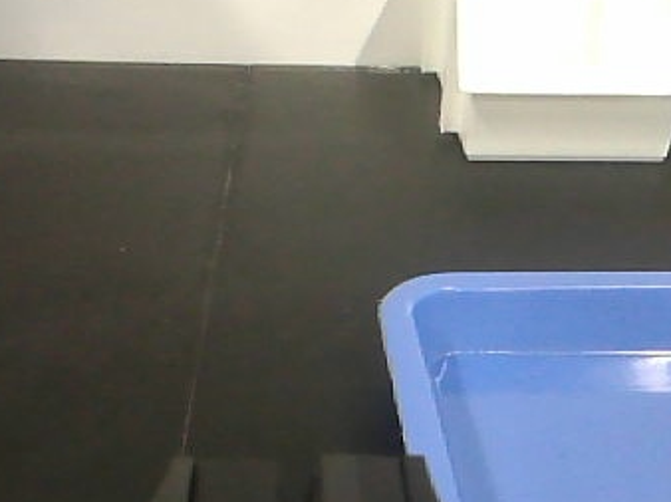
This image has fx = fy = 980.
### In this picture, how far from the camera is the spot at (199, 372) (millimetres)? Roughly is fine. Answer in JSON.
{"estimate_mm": 419}

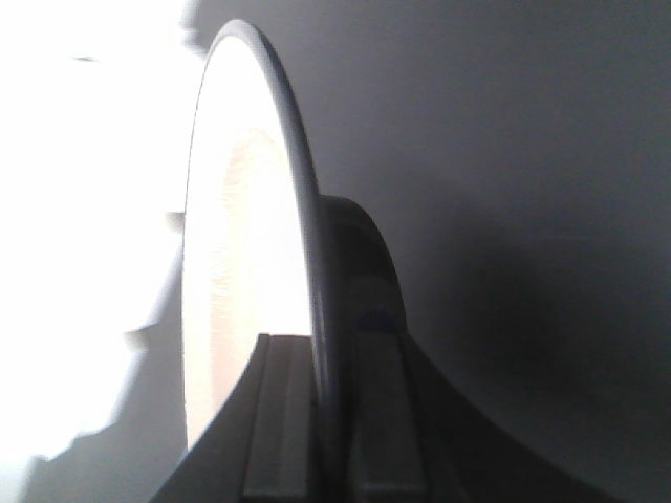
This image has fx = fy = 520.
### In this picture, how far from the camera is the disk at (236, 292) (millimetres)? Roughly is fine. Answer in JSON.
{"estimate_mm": 238}

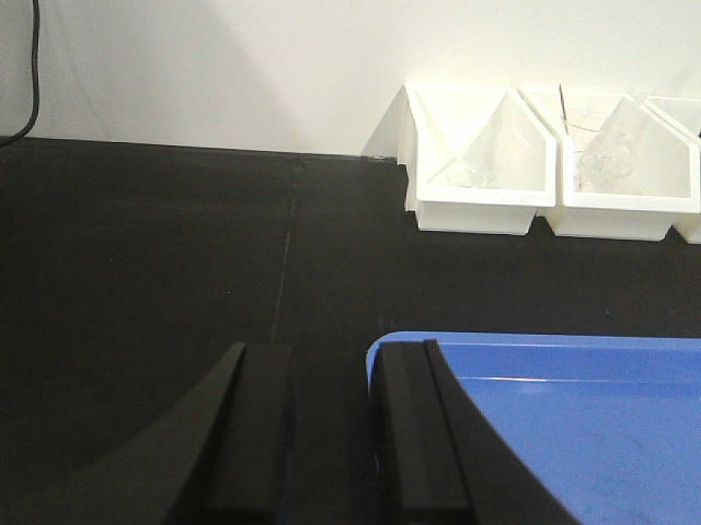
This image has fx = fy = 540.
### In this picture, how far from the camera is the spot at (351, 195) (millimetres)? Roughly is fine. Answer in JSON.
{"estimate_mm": 696}

